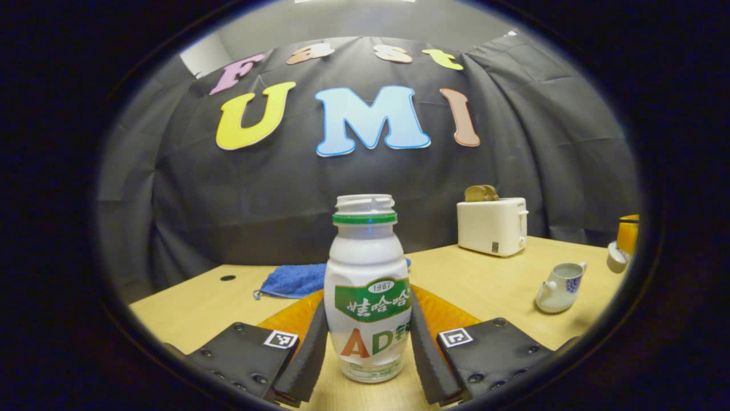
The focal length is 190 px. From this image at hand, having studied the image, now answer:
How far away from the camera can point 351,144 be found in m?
0.531

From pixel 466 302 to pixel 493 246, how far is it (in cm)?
24.5

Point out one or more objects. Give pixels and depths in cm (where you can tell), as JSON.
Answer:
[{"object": "white toaster", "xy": [491, 226], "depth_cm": 40.5}, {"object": "white teapot", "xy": [559, 279]}, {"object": "white water bottle", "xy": [366, 285]}, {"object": "lid", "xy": [615, 257]}, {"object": "blue cloth", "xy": [293, 279], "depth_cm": 35.9}, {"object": "wooden table", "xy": [490, 279], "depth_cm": 29.1}]

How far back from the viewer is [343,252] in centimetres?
9.9

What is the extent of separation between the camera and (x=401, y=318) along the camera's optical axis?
0.308 feet

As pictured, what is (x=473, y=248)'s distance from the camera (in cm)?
48.0

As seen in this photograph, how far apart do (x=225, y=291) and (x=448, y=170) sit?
807 millimetres

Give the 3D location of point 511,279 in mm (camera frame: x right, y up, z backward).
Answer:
(305, -165, -259)

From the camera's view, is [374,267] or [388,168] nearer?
[374,267]

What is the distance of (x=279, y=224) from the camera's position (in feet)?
1.748

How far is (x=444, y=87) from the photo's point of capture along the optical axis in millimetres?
561

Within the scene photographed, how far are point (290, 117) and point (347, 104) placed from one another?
8.11 inches

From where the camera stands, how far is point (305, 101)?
0.529 m

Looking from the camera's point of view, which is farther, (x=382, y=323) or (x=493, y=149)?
(x=493, y=149)

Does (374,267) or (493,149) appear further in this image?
(493,149)

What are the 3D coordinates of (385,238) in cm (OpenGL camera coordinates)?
(1.2, -1.9, -10.3)

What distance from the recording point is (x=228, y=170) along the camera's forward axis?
0.520m

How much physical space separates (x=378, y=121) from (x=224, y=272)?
2.674ft
